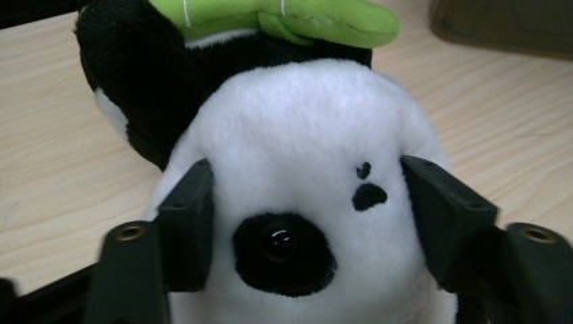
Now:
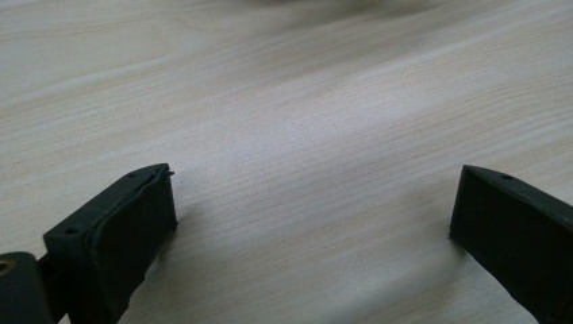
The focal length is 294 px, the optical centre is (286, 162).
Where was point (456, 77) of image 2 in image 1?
out of view
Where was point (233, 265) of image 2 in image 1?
out of view
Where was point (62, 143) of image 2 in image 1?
out of view
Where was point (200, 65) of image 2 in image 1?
out of view
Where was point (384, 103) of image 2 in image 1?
out of view
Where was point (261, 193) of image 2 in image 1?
out of view
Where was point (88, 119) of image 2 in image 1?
out of view
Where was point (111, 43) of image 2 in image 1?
out of view
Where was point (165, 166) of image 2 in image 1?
on the gripper
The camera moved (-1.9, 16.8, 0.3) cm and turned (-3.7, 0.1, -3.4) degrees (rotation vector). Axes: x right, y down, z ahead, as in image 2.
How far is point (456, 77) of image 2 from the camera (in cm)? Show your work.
In image 1: out of view, so can't triangulate
Depth ≈ 12.6 cm
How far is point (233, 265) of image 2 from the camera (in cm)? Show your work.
In image 1: out of view, so can't triangulate
Depth ≈ 9.3 cm
